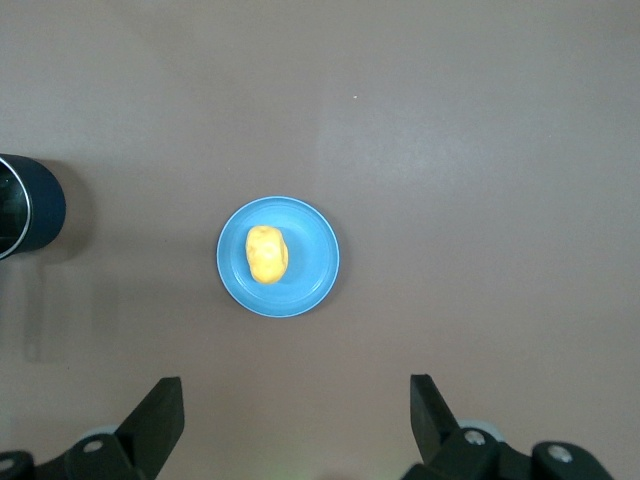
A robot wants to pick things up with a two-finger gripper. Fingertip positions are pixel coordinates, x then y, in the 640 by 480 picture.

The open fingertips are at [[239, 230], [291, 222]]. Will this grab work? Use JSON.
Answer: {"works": false, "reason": "slips"}

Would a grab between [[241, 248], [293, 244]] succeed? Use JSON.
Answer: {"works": true}

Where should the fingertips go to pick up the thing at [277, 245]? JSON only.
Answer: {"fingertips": [[242, 254], [293, 253]]}

